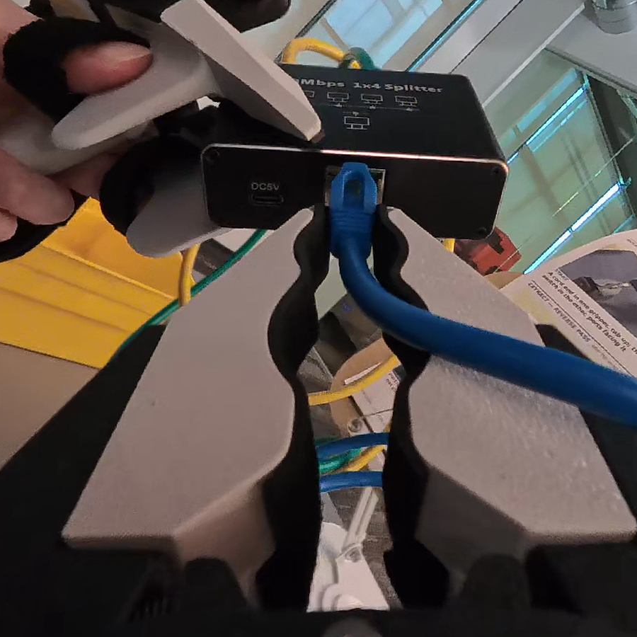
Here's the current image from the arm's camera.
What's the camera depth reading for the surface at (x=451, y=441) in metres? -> The depth is 0.077 m.
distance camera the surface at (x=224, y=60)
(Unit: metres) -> It's about 0.150 m away.
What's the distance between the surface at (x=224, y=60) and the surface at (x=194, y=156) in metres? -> Around 0.061 m, point to point.
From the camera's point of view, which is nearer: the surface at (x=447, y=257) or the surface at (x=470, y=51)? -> The surface at (x=447, y=257) is closest.
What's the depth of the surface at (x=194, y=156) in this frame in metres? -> Around 0.206 m.
